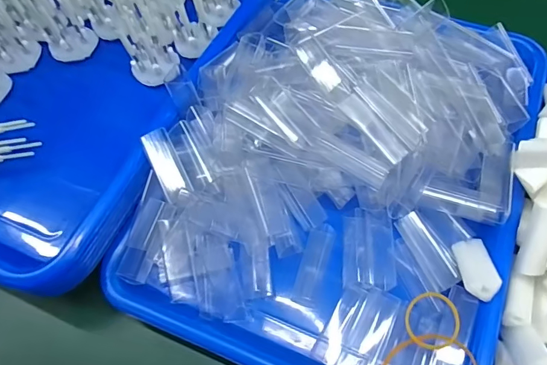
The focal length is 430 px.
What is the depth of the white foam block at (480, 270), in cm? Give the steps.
Edge pixels: (460, 241), (489, 301)
Real size ≈ 4.3 cm
Size in pixels = √((489 − 460)² + (301 − 241)²) = 67 px
Depth = focal length × real size ÷ size in pixels = 430 × 4.3 ÷ 67 = 27.6 cm
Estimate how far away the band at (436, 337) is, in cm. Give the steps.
Edge pixels: (432, 292), (432, 351)
Real size ≈ 3.6 cm
Size in pixels = 351 − 292 = 59 px
Depth = focal length × real size ÷ size in pixels = 430 × 3.6 ÷ 59 = 26.2 cm
